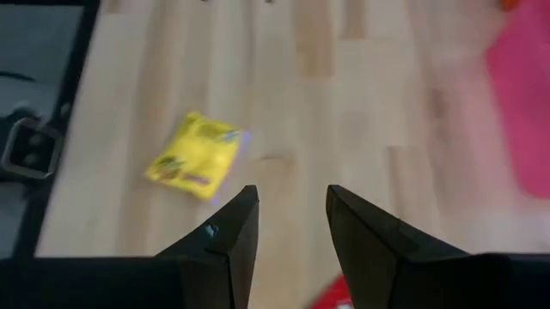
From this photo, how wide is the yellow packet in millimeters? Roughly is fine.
59 mm.

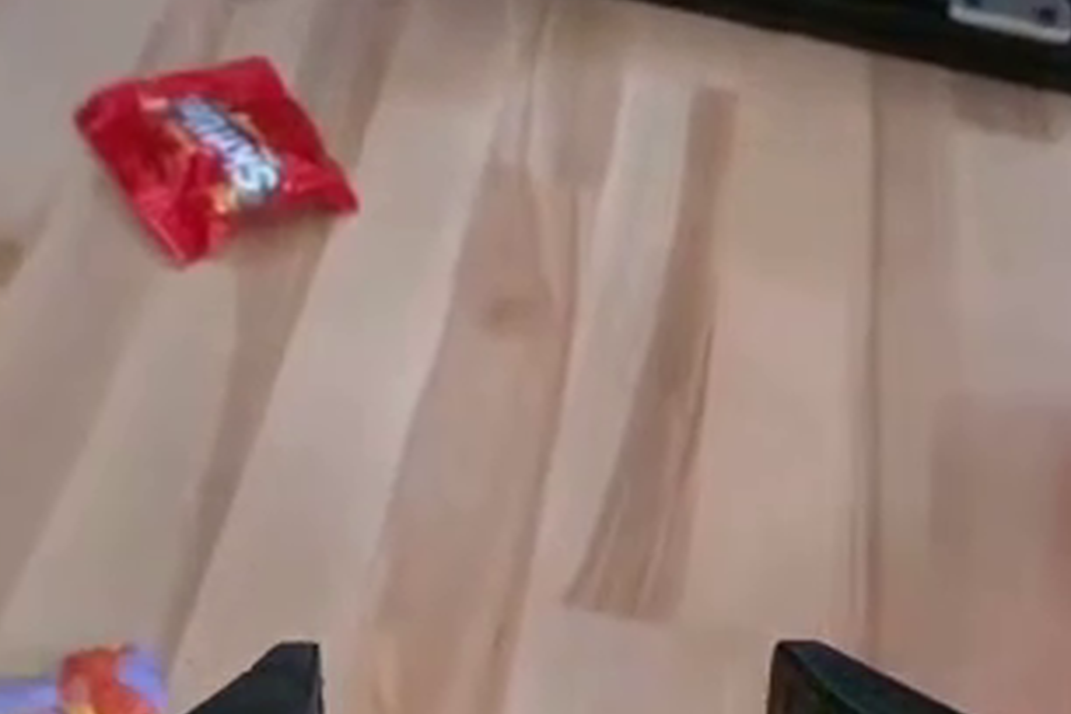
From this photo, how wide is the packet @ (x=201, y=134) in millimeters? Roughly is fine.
68 mm.

